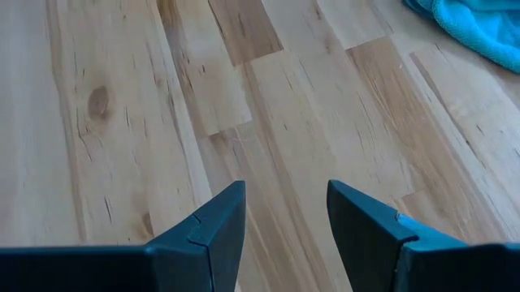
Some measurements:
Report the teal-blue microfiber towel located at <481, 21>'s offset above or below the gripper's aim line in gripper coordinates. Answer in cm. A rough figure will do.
up by 8 cm
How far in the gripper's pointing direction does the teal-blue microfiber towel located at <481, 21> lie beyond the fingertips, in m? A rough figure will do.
0.13 m
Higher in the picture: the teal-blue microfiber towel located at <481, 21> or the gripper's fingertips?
the teal-blue microfiber towel located at <481, 21>
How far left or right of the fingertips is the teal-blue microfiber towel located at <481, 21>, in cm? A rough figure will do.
right by 16 cm
